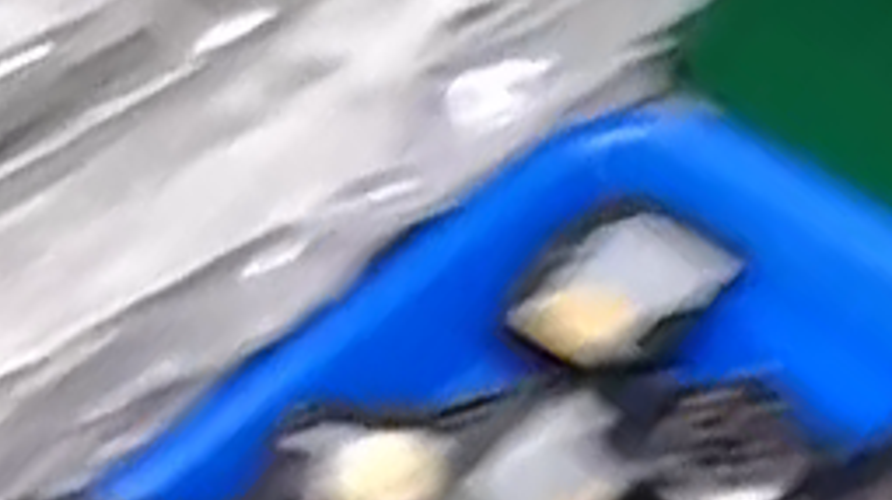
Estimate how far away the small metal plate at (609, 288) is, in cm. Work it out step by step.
Opposite edges: (682, 220), (552, 363)
Real size ≈ 4.1 cm
Size in pixels = sqrt((682 - 552)^2 + (363 - 220)^2) = 193 px
Focal length ≈ 2020 px
Depth = focal length * real size / size in pixels = 2020 * 4.1 / 193 = 42.9 cm
